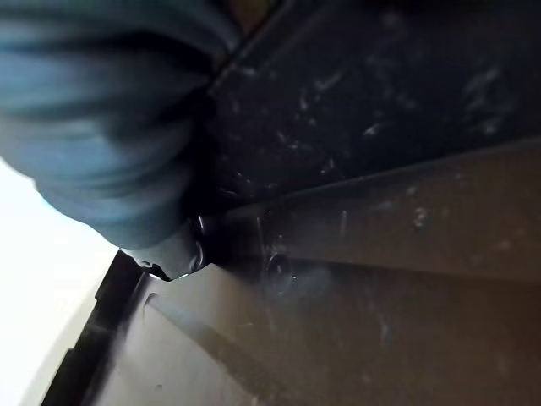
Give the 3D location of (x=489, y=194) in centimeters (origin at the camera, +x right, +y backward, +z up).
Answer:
(3.6, -4.1, 0.3)

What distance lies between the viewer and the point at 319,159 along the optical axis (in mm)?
66

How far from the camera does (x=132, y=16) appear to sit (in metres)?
0.045

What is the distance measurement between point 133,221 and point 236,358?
4.6 centimetres

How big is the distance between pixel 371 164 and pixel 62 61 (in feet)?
0.205

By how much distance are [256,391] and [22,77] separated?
3.09 inches

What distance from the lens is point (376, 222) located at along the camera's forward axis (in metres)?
0.055

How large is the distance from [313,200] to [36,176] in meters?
0.067

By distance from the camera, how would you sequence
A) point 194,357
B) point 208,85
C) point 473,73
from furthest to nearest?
point 194,357 → point 208,85 → point 473,73

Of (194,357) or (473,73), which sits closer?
(473,73)

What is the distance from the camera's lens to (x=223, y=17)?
4.9cm

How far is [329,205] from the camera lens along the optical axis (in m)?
0.067

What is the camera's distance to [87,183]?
0.063 m

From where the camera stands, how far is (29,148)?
5.6cm

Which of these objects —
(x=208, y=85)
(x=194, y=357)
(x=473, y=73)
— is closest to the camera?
(x=473, y=73)

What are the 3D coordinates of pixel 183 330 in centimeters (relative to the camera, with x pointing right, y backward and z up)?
(-2.8, -10.0, -4.3)

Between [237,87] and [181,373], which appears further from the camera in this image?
[181,373]

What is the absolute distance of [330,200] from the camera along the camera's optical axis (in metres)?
0.067

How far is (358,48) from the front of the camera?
4.6 centimetres

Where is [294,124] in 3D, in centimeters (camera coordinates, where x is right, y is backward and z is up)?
(0.9, -6.2, 2.1)

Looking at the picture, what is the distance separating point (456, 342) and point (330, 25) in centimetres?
5.3
